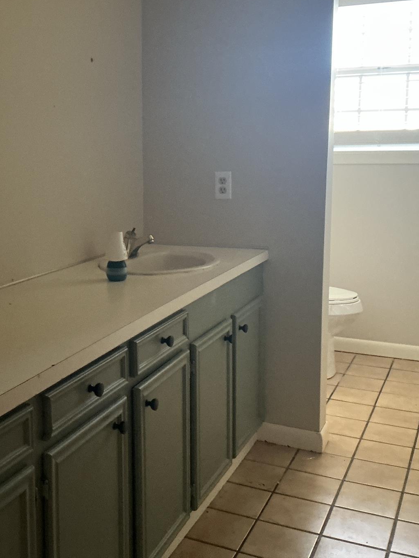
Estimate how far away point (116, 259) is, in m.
2.254
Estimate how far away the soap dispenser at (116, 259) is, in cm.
229.3
